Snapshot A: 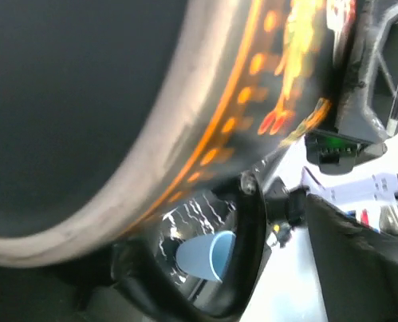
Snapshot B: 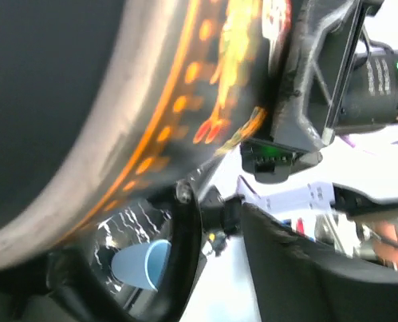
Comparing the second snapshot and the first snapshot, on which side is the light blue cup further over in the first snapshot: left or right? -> right
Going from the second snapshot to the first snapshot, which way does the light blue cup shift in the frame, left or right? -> right
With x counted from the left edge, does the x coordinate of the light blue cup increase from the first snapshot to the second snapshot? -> no
